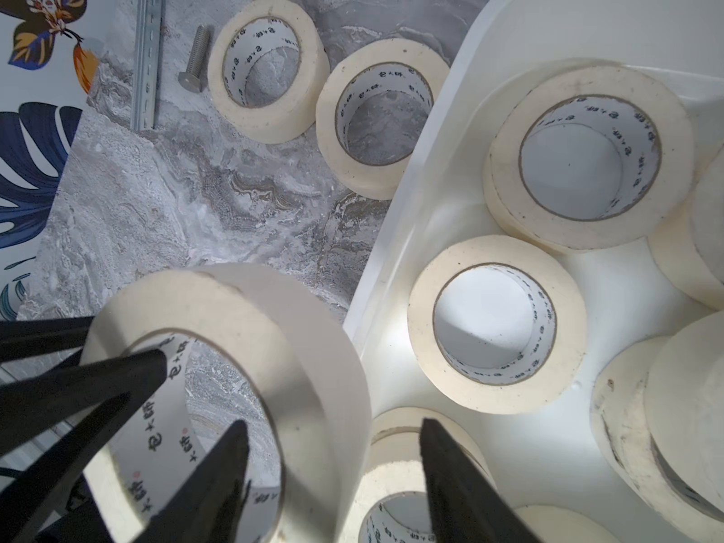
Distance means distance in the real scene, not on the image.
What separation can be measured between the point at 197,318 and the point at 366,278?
11.8 centimetres

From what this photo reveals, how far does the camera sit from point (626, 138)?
0.237 metres

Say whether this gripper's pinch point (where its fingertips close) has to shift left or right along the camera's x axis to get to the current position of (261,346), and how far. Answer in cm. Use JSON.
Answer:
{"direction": "left", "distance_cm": 2.2}

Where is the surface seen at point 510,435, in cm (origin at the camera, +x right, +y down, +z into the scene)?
(11.6, 12.1, 25.4)

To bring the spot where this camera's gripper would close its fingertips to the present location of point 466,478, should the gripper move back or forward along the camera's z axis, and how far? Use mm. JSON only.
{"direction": "back", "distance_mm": 23}

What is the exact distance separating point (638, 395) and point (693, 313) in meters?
0.081

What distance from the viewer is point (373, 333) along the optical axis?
0.264 m

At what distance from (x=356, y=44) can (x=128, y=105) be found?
275mm

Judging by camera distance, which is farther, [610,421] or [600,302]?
[600,302]

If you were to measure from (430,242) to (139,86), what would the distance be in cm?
36.9

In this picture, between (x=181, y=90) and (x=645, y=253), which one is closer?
(x=645, y=253)

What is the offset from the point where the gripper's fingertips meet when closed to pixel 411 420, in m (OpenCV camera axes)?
(0.045, 0.060, 0.148)

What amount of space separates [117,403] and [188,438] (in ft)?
0.154

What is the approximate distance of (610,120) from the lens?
0.781 feet

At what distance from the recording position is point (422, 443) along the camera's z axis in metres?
0.098

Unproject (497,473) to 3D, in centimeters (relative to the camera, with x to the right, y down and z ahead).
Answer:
(10.6, 15.0, 25.4)

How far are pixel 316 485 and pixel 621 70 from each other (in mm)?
296

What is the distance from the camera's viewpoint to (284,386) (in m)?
0.087

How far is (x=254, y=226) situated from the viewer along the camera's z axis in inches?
11.78

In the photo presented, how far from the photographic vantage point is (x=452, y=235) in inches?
10.50

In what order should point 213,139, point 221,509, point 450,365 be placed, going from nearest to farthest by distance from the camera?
1. point 221,509
2. point 450,365
3. point 213,139

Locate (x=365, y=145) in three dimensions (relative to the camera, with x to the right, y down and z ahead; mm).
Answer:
(2, -111, 286)

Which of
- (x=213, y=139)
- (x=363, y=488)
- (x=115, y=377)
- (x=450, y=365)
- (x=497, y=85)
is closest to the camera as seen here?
(x=115, y=377)

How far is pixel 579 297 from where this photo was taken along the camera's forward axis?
21.9 centimetres

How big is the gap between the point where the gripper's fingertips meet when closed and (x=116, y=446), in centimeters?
9.3

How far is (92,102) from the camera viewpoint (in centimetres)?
34.6

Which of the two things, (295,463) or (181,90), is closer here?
(295,463)
